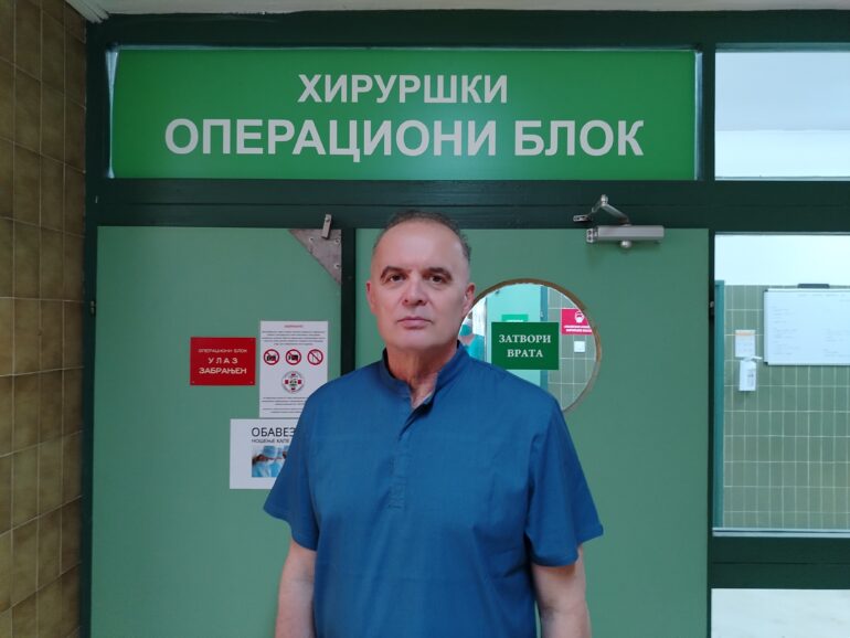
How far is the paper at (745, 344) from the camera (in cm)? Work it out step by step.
Edge pixels: (745, 329), (745, 358)
True span ≈ 22.9 cm
Span in pixels = 358 - 329 = 29 px
Focal length ≈ 590 px
Distance from the camera = focal length · true span / span in pixels = 590 · 22.9 / 29 = 465.9 cm
